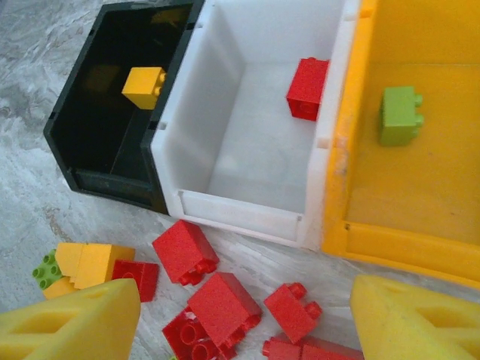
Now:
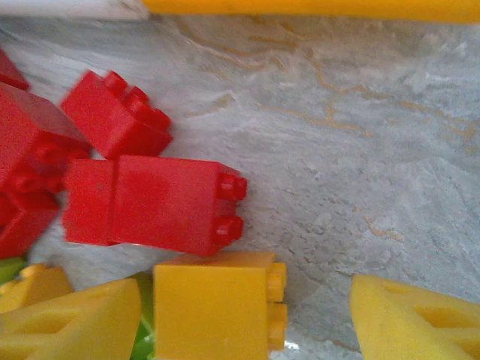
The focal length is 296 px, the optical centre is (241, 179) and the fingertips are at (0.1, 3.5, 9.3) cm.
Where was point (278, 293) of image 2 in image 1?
out of view
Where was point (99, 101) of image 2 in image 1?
[290, 305]
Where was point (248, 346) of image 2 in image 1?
out of view
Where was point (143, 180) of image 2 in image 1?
out of view
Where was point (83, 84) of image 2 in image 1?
[279, 292]
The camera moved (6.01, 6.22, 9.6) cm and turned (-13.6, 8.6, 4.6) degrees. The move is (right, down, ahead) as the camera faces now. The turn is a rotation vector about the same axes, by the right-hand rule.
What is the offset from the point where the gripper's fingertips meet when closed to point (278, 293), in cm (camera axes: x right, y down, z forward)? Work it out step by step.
In image 1: out of view, so can't triangulate
Estimated depth ≈ 9.5 cm
Right of the camera = (x − centre x) × depth / focal length = (278 − 241) × 9.5 / 296 = 1.2 cm
Down from the camera = (y − centre y) × depth / focal length = (293 − 179) × 9.5 / 296 = 3.7 cm
Offset = (right, down, depth) − fingertips = (1.2, 3.7, 9.5) − (0.1, 3.5, 9.3) = (1.1, 0.2, 0.2) cm
If I closed now, would that point be between the fingertips? yes
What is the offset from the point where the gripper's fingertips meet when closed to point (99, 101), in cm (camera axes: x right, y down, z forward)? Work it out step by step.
In image 1: (290, 305)
Lens distortion: small
Without the rotation = (290, 305) rotated by (13.6, -8.6, -4.6) degrees = (250, 225)
Parallax in x = 250 − 99 = 151 px
Pixels from centre = 250 − 241 = 9 px
Depth = (focal length × move right − pixels from centre × move ahead) / parallax = (296 × 6.01 − 9 × 9.6) / 151 = (1778.96 − 86.4) / 151 = 1692.56 / 151 = 11.2 cm
Right of the camera = (x − centre x) × depth / focal length = (99 − 241) × 11.2 / 296 = -5.4 cm
Down from the camera = (y − centre y) × depth / focal length = (101 − 179) × 11.2 / 296 = -3.0 cm
Offset = (right, down, depth) − fingertips = (-5.4, -3.0, 11.2) − (0.1, 3.5, 9.3) = (-5.5, -6.5, 1.9) cm
If I closed now, would that point be between the fingertips? no
